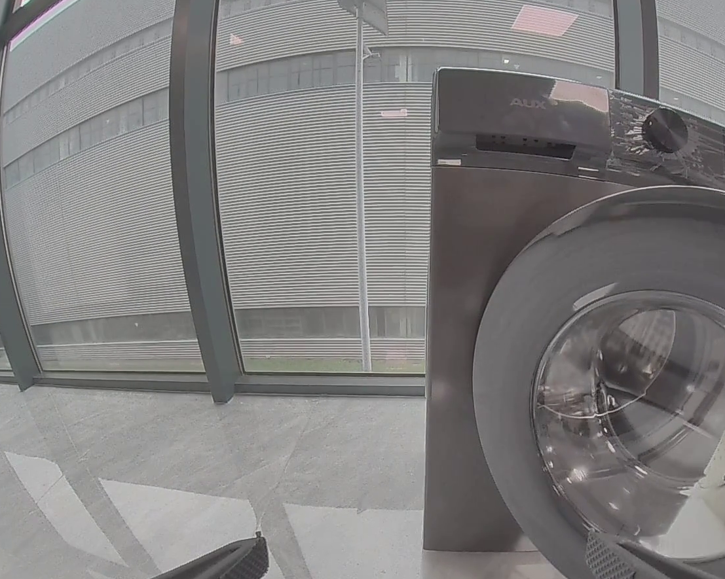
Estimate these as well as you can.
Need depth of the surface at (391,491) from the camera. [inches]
29.9 in
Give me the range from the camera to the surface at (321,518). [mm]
686 mm
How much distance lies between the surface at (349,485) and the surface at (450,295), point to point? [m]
0.636 m
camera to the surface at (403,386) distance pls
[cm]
122.5 cm
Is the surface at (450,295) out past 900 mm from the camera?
No
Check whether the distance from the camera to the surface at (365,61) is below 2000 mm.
Yes
